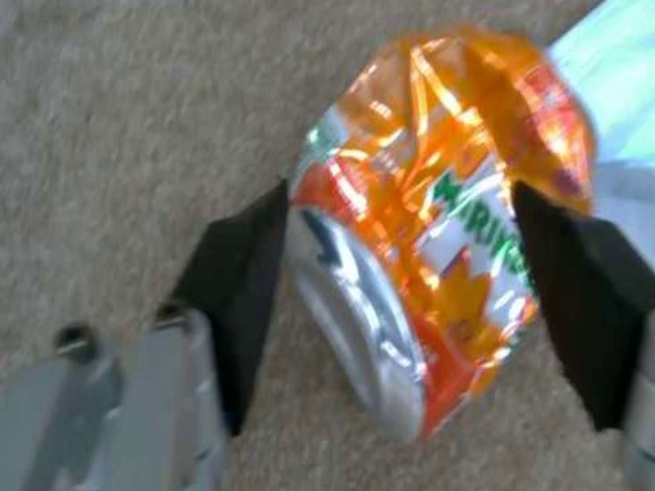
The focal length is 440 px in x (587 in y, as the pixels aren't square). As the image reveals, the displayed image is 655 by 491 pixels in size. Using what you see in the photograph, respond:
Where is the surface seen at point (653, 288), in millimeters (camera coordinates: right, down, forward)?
(62, 6, 78)

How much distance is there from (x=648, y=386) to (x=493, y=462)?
109mm

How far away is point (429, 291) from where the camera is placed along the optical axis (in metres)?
0.134

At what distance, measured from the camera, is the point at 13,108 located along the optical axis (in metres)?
0.206

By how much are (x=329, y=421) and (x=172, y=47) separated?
0.476ft

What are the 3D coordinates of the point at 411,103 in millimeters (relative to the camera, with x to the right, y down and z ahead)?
(27, -35, 140)

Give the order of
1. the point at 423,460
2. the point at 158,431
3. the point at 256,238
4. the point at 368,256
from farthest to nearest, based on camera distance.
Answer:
the point at 423,460 → the point at 368,256 → the point at 256,238 → the point at 158,431

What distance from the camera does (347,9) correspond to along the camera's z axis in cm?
20.5

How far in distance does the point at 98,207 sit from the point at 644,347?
0.201 meters

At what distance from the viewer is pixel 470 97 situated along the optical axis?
0.454 ft

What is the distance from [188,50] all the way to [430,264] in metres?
0.141

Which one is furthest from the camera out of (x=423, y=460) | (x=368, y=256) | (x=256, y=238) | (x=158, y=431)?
(x=423, y=460)

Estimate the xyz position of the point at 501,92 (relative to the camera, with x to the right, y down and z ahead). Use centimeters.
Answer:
(5.7, -3.8, 13.7)

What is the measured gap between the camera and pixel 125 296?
192 mm

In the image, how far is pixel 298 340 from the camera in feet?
0.605

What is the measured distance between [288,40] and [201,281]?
139 mm

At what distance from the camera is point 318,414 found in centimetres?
18.0

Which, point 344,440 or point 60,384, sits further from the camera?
point 344,440

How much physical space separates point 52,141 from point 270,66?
100mm

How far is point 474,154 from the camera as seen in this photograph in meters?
0.135

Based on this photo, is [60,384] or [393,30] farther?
[393,30]

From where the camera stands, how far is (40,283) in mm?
195

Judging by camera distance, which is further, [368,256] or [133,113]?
[133,113]
